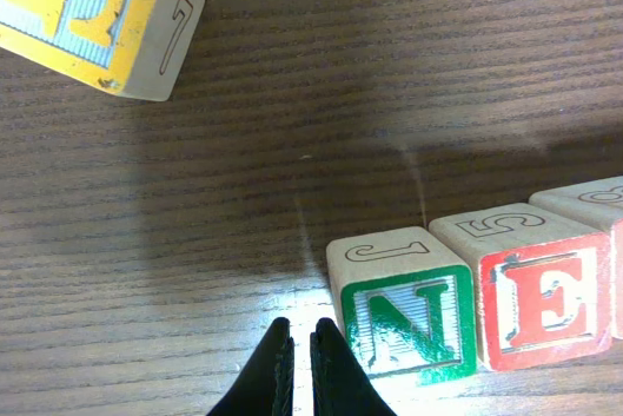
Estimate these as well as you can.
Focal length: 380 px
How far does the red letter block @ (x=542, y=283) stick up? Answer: 31 mm
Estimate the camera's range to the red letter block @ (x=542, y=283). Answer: 84 mm
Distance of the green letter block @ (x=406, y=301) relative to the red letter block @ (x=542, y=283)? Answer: 32 mm
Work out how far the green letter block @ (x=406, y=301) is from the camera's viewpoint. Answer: 79 mm
